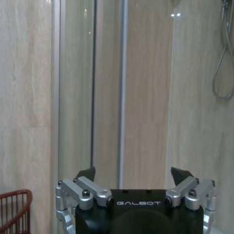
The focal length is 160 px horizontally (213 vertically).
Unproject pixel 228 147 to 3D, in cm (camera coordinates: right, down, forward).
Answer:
(67.3, 13.6, 91.6)

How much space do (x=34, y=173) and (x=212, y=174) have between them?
104.5 cm

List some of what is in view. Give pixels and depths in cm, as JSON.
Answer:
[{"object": "hamper", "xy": [2, 207], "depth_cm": 68.4}]

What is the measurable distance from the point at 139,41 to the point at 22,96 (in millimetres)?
728

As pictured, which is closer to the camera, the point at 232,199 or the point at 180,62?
the point at 232,199

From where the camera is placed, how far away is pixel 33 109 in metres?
0.742

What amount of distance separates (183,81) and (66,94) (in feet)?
2.809

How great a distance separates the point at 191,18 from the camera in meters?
1.109

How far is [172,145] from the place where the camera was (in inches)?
49.93

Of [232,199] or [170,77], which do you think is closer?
[232,199]

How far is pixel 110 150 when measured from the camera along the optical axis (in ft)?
3.117

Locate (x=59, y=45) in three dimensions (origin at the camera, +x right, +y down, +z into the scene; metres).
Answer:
(-0.268, -0.253, 0.753)

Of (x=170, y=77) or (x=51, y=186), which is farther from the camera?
(x=170, y=77)

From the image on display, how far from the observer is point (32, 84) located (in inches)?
28.84

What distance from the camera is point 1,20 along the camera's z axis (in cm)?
65.9

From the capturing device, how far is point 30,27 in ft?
2.339

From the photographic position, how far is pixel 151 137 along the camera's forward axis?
1.194 metres

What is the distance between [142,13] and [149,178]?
0.898 meters
